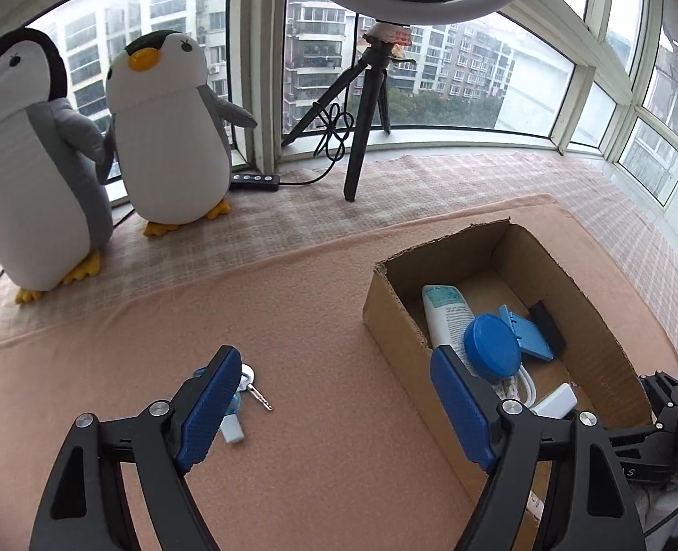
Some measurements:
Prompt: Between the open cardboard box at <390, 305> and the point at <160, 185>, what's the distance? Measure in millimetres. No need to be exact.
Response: 237mm

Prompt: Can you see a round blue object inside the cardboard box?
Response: Yes, there is a round blue object in the box.

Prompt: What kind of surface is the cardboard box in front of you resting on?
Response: It is resting on a pinkish-tan cloth.

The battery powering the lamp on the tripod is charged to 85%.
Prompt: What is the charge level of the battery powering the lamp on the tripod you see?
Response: The battery is charged to 85%.

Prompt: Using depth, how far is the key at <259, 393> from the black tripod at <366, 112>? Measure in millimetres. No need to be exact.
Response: 298mm

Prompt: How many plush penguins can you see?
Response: I can see two plush penguins.

